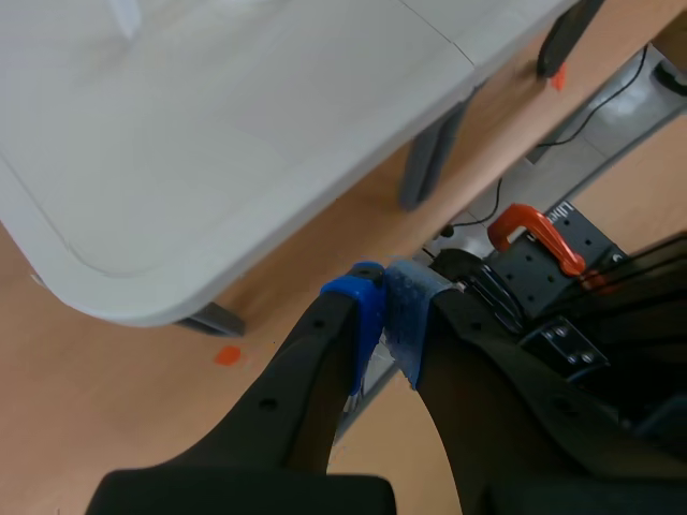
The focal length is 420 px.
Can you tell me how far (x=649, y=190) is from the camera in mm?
469

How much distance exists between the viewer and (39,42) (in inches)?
10.18

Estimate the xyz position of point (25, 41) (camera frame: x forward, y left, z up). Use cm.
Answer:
(25.9, 19.9, 13.9)

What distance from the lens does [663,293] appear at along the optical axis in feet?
0.838

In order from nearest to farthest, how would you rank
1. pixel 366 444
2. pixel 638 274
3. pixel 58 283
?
pixel 58 283 → pixel 638 274 → pixel 366 444

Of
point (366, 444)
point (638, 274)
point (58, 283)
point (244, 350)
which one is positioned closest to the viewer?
point (58, 283)

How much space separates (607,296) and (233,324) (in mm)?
303

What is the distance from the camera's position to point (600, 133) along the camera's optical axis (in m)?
1.334

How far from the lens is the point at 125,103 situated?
0.248 m

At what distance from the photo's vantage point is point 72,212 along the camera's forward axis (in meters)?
0.228

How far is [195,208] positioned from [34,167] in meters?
0.095

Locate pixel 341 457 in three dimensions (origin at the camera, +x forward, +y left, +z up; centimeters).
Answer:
(39.6, 0.5, -18.1)

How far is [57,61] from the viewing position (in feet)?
0.837

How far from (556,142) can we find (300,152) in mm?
1264

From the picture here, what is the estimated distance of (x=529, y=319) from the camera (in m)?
0.413

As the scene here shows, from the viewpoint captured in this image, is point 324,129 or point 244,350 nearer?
point 324,129

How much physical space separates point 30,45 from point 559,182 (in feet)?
4.402

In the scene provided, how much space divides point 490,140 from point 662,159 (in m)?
0.196

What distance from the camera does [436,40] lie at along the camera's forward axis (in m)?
0.262

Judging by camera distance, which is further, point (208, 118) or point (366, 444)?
point (366, 444)

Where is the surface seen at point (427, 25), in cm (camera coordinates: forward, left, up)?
(26.4, -5.1, 15.2)

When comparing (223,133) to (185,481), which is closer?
(185,481)

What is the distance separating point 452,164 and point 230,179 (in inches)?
12.69
